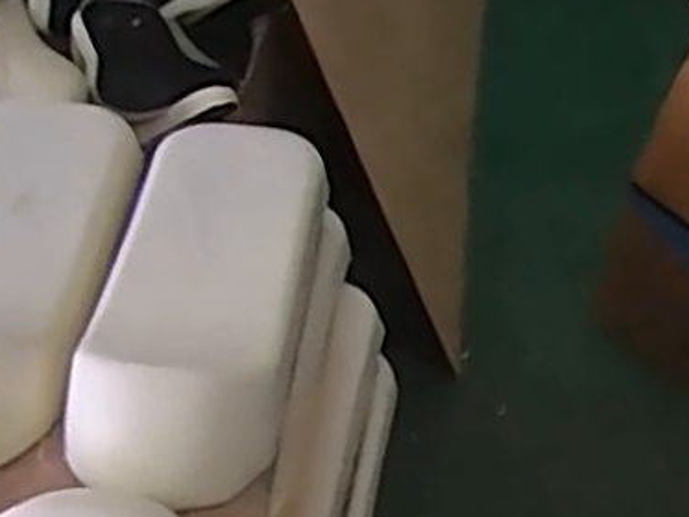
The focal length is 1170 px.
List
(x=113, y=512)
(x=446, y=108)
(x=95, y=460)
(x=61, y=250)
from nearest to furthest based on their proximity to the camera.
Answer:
(x=113, y=512) < (x=95, y=460) < (x=61, y=250) < (x=446, y=108)

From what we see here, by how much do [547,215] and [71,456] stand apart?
1011mm

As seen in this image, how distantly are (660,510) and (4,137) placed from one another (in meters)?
1.042

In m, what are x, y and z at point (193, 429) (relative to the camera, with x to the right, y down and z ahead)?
(-0.113, 0.127, 0.864)

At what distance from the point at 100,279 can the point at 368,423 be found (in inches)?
12.10

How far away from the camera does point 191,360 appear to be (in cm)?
85.4

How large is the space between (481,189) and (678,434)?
0.455 m

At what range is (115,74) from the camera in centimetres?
133.4

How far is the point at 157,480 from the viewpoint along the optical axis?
2.866ft

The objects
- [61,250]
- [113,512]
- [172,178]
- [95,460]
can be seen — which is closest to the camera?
[113,512]

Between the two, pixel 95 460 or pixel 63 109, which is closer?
pixel 95 460

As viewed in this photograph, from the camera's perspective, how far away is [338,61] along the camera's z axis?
4.940 ft

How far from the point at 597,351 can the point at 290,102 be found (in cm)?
58.8

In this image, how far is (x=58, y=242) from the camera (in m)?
0.979

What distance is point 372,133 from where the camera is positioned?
1629 millimetres

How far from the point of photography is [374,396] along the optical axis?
114.7 centimetres

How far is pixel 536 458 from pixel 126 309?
0.936 metres

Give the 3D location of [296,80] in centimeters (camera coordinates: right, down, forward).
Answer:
(-6.2, -22.9, 152.0)

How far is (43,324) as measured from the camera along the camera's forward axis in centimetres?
88.9

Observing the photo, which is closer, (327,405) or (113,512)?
(113,512)

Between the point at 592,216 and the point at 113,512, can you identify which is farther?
the point at 592,216

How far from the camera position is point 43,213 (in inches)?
40.05

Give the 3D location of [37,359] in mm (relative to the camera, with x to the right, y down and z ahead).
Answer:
(-230, 76, 871)
